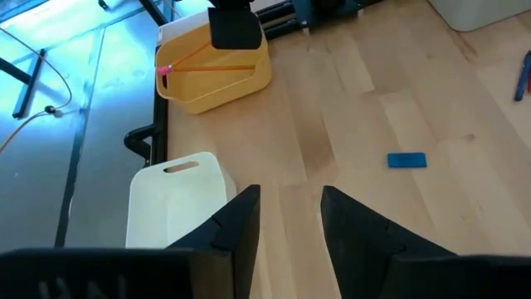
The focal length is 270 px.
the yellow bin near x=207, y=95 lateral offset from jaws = left: 116 mm
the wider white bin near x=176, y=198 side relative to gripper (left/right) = left
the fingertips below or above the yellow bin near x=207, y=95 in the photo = below
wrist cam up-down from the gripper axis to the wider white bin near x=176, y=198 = down: 171 mm
